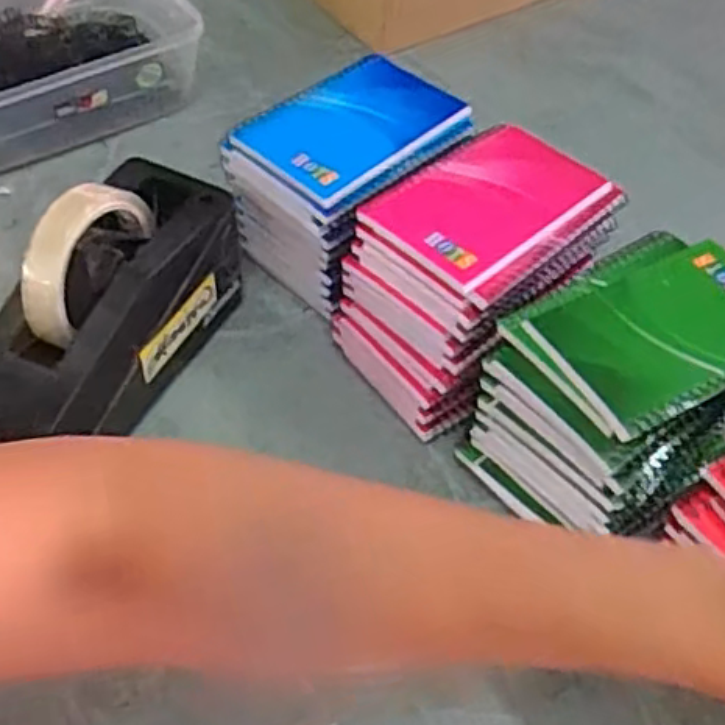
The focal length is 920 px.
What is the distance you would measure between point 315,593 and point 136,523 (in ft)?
0.19

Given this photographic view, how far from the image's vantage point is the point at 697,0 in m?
0.90

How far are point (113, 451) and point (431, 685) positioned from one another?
0.770 ft

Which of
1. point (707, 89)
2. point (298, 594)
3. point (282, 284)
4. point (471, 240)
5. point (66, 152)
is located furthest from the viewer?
point (707, 89)

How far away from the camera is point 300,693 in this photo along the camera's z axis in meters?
0.44

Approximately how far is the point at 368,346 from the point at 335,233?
0.07m

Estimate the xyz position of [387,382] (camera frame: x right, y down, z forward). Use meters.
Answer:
(0.015, 0.012, 0.544)

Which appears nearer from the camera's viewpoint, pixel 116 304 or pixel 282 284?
pixel 116 304

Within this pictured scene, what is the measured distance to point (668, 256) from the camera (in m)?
0.51

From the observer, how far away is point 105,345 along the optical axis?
0.50m

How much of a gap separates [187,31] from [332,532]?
1.735ft

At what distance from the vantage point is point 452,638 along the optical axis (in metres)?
0.29

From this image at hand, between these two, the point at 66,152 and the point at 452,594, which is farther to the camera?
the point at 66,152

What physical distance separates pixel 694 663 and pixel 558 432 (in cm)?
18.4

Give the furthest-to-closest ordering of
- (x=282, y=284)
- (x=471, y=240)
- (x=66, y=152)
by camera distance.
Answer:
(x=66, y=152)
(x=282, y=284)
(x=471, y=240)

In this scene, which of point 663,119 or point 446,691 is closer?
point 446,691

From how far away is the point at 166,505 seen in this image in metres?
0.28

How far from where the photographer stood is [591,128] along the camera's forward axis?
27.77 inches

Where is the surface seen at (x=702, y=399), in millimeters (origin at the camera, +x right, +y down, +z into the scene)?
(169, 18, 454)

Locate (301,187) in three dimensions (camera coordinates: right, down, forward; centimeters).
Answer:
(-3.5, -10.0, 52.4)

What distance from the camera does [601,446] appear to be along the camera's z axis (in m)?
0.44

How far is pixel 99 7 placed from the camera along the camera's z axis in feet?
2.61

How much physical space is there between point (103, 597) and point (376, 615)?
0.272 ft
